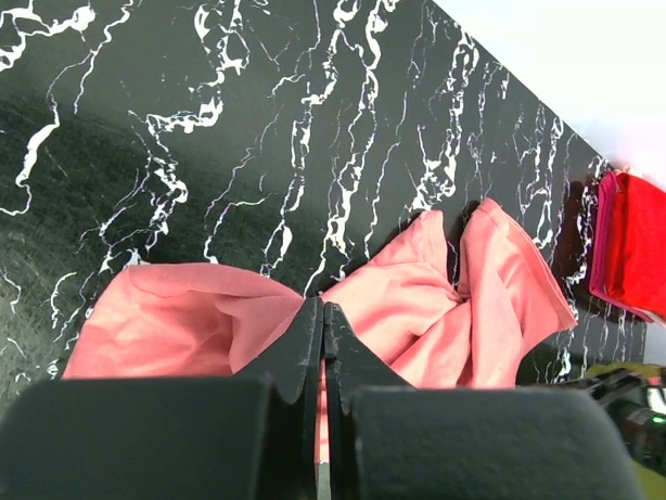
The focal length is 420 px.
The estimated depth of pixel [130, 235] from the camera is 31.4 centimetres.
The camera depth at pixel [602, 321] is 69.2 centimetres.
Pixel [40, 163] has a depth from the camera of 28.5 centimetres.
Pixel [178, 163] appears at a camera distance of 33.5 centimetres.
Comparing pixel [463, 67] and pixel [52, 28], the smaller distance from the camera belongs to pixel [52, 28].
Measured in 3D, the distance from pixel [52, 28] to pixel [178, 163] is 12.0 centimetres.
